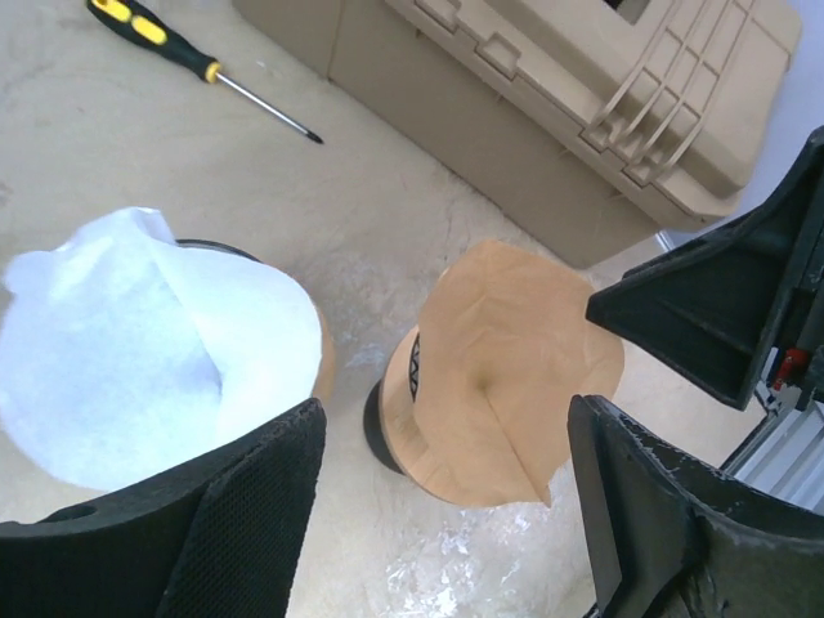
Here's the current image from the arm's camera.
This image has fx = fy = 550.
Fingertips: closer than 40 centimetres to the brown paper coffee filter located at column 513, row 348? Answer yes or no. yes
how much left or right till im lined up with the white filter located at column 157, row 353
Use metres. left: 0.139 metres
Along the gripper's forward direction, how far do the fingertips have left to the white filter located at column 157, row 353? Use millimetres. 71 millimetres
